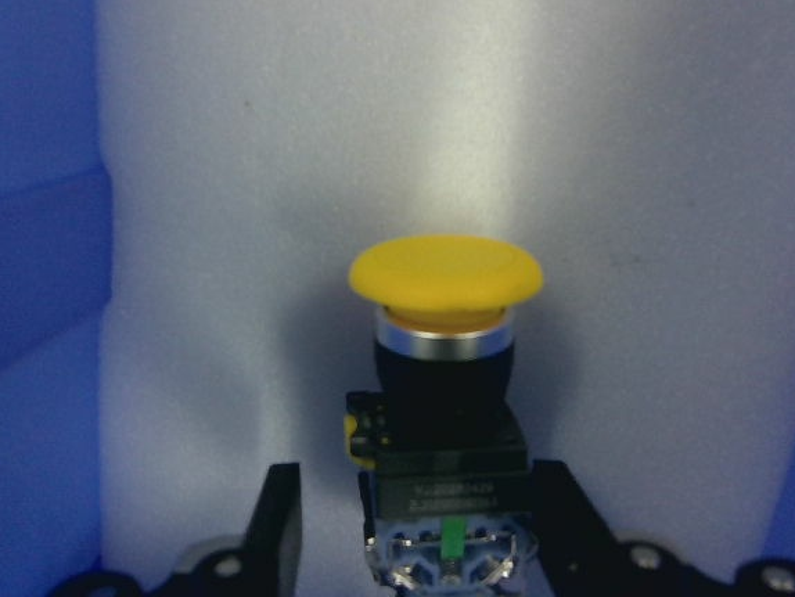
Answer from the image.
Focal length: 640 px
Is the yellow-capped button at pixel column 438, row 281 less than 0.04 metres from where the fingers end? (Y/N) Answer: N
